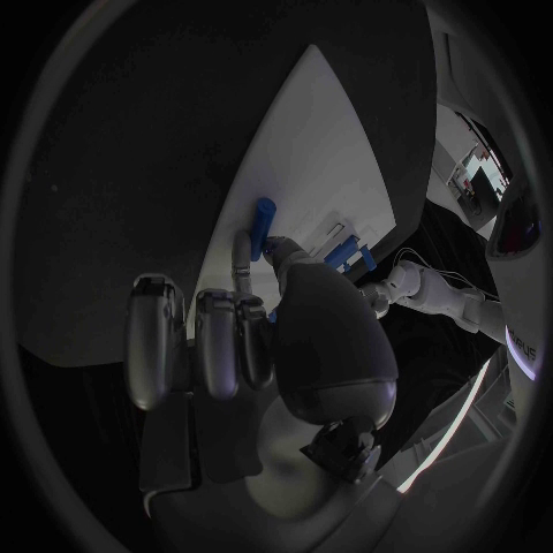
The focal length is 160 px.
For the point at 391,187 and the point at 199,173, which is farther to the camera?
the point at 391,187

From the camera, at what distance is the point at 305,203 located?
0.133 metres

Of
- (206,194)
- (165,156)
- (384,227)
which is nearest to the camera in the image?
(165,156)

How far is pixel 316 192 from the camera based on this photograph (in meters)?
0.127

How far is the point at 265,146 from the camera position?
7.9cm

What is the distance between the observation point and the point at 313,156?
0.314 ft

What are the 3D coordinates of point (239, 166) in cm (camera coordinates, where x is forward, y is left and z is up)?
(8.7, 2.1, 5.5)

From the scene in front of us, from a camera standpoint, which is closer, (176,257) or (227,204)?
(227,204)

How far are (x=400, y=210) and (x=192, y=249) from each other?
0.372 m

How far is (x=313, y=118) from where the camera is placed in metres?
0.073

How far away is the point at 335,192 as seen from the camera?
13.6 cm

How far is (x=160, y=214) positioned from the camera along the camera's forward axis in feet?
0.282

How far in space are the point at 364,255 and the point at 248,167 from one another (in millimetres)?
280

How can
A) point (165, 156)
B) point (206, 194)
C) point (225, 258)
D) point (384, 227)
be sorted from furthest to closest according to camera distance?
1. point (384, 227)
2. point (225, 258)
3. point (206, 194)
4. point (165, 156)

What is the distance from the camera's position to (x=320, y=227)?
0.170 metres

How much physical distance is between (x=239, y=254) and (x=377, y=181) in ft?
0.556

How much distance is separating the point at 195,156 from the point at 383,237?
0.435 metres

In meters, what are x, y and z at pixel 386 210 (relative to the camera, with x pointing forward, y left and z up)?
(0.217, -0.197, 0.090)

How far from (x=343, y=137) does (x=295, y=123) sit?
0.143 feet

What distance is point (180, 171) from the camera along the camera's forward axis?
72 mm

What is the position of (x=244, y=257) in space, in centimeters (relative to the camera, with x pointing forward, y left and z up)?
(12.6, 2.2, 1.2)

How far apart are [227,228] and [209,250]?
1.03 inches

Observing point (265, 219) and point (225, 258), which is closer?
point (265, 219)
